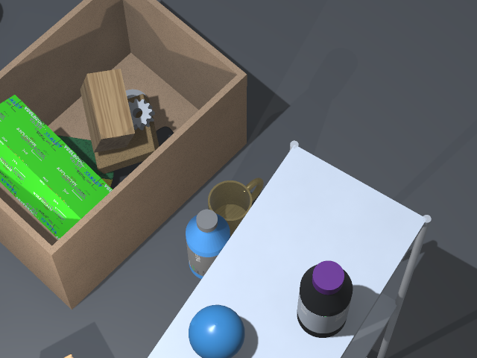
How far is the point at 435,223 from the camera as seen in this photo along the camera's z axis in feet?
6.365

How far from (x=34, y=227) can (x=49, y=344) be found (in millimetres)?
190

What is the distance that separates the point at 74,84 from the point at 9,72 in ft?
0.632

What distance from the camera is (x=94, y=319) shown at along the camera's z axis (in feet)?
6.156

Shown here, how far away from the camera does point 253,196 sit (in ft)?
6.337

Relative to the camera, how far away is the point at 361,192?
4.465 ft

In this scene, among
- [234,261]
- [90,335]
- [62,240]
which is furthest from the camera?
[90,335]

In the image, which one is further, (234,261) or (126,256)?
(126,256)

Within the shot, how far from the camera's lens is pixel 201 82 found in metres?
1.926

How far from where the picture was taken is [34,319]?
187.7cm

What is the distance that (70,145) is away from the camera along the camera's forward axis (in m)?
1.939

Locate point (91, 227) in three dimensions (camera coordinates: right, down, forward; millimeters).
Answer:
(-201, 67, 1728)

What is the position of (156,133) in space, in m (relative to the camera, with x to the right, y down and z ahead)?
(-0.129, -0.072, 1.995)

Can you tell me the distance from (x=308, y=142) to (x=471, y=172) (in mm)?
258

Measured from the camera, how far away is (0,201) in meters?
1.717

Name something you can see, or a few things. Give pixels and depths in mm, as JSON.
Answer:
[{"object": "bottle", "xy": [205, 240], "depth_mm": 1788}, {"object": "block", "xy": [106, 110], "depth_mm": 1816}]

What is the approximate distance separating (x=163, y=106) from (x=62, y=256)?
1.309ft

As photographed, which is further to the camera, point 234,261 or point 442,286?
point 442,286
